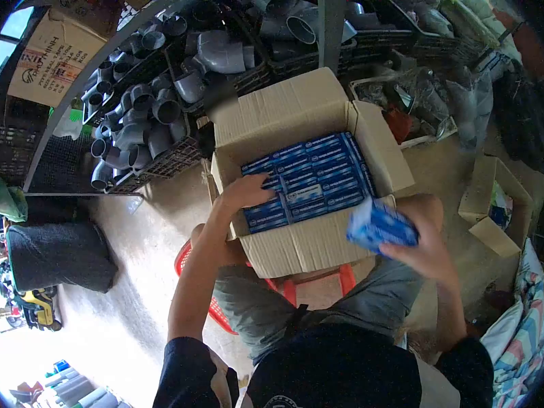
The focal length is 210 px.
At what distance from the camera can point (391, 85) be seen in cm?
64.7

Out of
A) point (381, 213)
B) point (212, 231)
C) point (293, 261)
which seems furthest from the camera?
point (293, 261)

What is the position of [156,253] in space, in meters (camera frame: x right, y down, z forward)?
(-0.689, 0.295, 1.087)

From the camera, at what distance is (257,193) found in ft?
1.42

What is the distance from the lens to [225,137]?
0.48 metres

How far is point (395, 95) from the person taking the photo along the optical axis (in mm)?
652

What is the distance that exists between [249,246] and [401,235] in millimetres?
297

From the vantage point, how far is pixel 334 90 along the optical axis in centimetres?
40.3

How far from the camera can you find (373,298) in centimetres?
41.0

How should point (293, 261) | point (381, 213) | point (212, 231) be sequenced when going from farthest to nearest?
point (293, 261)
point (212, 231)
point (381, 213)

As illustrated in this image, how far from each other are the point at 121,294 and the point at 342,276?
1596 millimetres

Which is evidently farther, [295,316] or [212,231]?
[295,316]

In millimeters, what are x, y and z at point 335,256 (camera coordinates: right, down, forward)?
(130, 106, 404)

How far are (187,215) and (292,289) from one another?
665 mm

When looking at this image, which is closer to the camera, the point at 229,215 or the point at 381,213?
the point at 381,213

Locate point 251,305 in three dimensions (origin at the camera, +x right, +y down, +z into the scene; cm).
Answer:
(-4.6, 23.6, 44.3)

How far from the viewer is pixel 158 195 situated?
1083 mm

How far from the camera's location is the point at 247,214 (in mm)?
521

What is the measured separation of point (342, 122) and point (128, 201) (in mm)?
1320

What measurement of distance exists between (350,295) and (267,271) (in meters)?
0.22

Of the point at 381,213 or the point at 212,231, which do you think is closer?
the point at 381,213

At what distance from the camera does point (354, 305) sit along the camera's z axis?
1.403ft

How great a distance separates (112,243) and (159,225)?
21.32 inches
